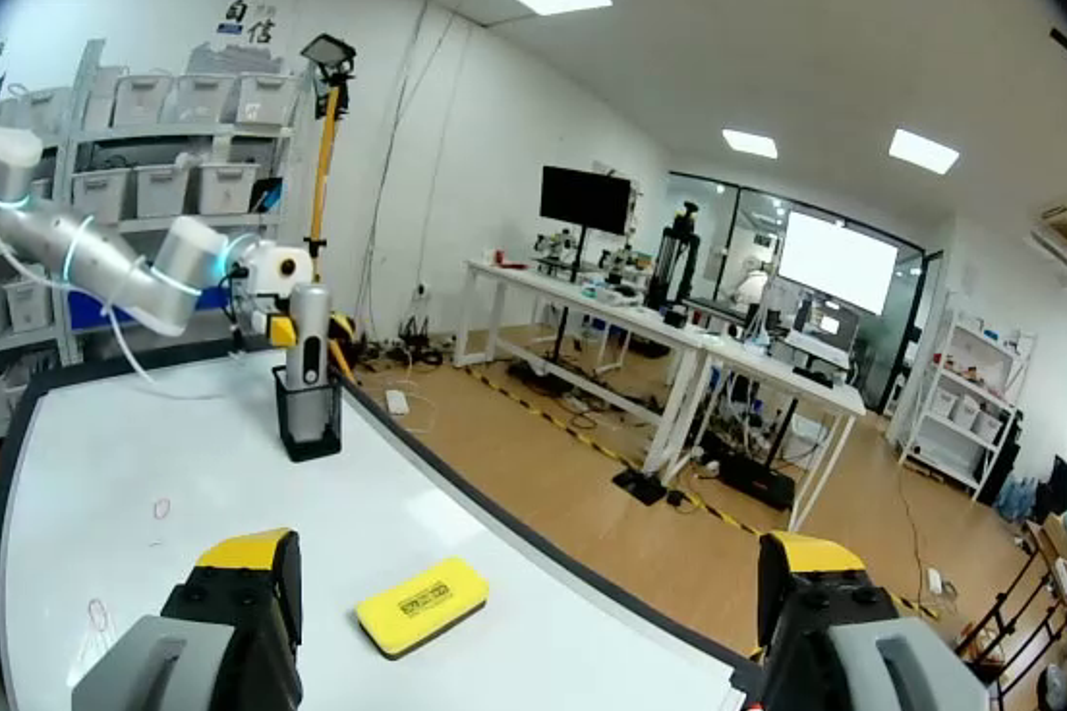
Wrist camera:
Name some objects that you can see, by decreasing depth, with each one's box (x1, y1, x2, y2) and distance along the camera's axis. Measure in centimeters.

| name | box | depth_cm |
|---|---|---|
| black monitor | [539, 166, 630, 234] | 235.0 |
| white projection screen | [779, 211, 897, 315] | 146.8 |
| white storage bin | [197, 164, 257, 214] | 125.4 |
| white storage bin | [236, 73, 298, 126] | 118.4 |
| yellow whiteboard eraser | [356, 558, 489, 659] | 25.1 |

